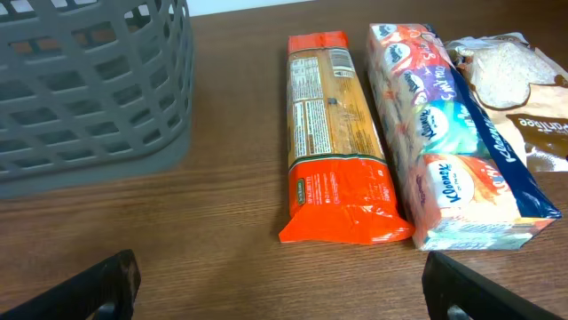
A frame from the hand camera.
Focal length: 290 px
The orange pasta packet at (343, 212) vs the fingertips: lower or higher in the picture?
The orange pasta packet at (343, 212) is higher in the picture.
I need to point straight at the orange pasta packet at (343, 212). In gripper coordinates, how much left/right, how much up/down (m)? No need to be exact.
In the end effector's frame, pointing the fingers straight at the orange pasta packet at (343, 212) calls for a shift of 0.05m right and 0.05m down.
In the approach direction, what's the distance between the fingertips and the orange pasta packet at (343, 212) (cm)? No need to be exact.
The axial distance from the jaws to the orange pasta packet at (343, 212) is 11cm.
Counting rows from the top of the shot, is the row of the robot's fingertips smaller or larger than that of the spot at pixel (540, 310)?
The row number is smaller for the robot's fingertips.
